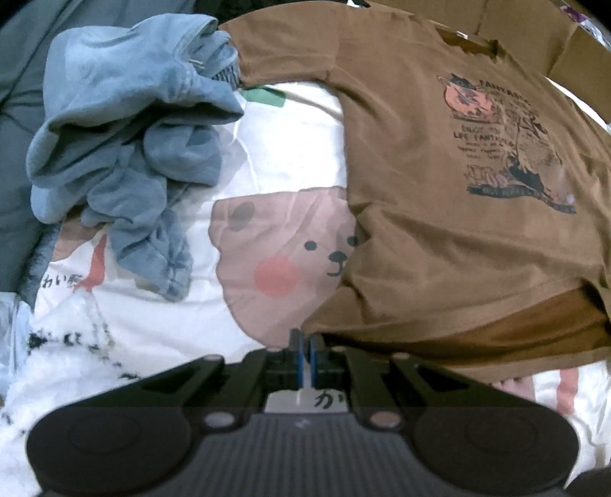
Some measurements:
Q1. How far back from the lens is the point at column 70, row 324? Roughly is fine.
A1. 0.20 m

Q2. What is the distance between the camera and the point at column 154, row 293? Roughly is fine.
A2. 0.25 m

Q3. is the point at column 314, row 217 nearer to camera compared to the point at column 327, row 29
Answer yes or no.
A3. yes

